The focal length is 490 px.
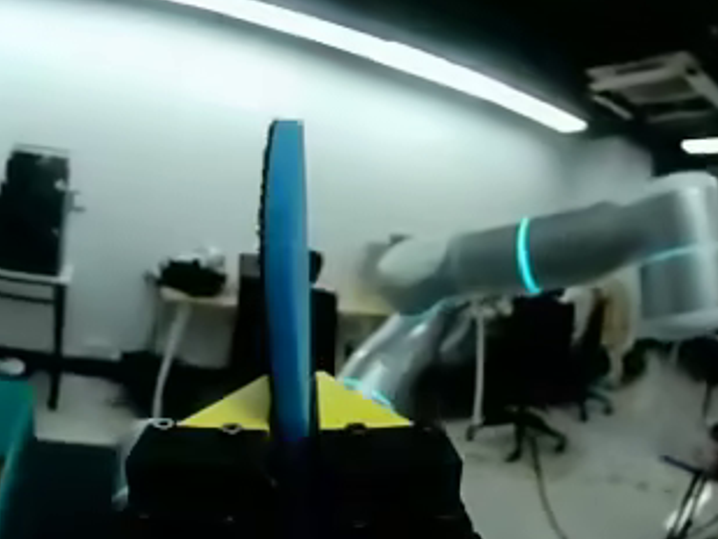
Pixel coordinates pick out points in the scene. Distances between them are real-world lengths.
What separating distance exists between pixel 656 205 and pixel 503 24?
3.95 meters

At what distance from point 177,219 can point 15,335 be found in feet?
4.33

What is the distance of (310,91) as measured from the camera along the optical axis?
3.31m

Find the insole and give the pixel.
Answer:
[286, 249]

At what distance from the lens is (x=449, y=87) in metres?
3.99

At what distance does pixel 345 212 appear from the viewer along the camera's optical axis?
11.589 feet

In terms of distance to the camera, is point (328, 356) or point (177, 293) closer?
point (328, 356)

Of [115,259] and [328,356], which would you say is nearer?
[328,356]

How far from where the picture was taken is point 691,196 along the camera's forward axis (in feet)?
1.46

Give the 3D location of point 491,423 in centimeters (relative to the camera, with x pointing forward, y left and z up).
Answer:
(306.7, -88.2, -103.5)

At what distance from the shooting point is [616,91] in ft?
11.80

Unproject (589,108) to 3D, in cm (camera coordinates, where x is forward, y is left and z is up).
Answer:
(414.2, -223.8, 143.5)

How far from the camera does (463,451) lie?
9.040ft

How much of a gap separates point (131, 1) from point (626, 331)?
4.48 metres

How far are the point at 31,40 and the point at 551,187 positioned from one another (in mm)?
4758

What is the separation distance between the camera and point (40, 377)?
254.9 centimetres

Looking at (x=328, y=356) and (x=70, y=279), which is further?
(x=70, y=279)

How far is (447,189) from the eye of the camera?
4.02 m
